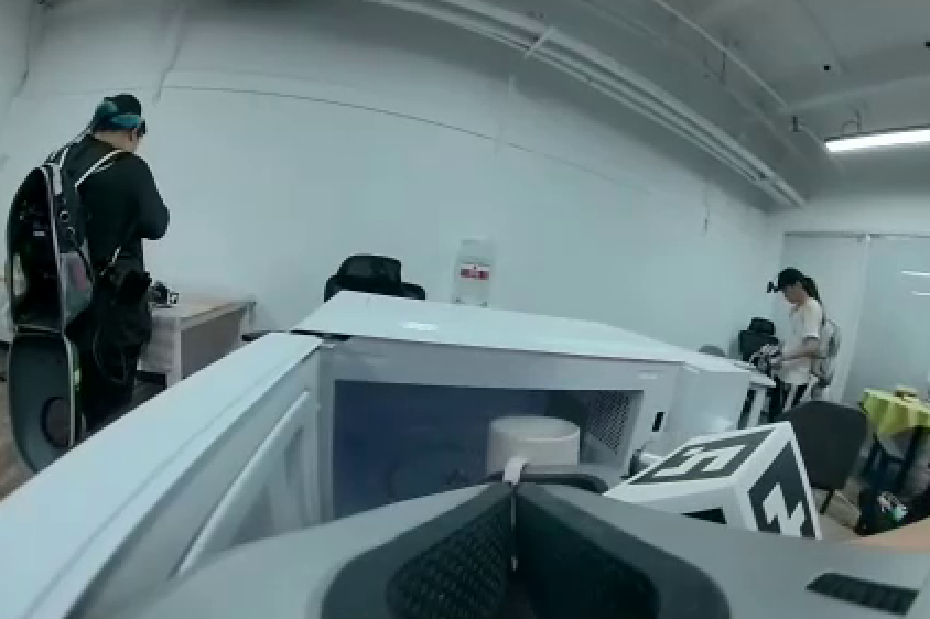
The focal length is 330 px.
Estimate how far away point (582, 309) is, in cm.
275.0
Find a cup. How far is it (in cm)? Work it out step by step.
Location: (530, 441)
Endpoints: (488, 446), (580, 439)
Apparent size = √((580 − 488)² + (446 − 439)²) = 92 px
Real size ≈ 7.7 cm
Depth = focal length × real size ÷ apparent size = 330 × 7.7 ÷ 92 = 27.6 cm
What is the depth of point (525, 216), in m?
2.45
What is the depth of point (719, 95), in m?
2.65
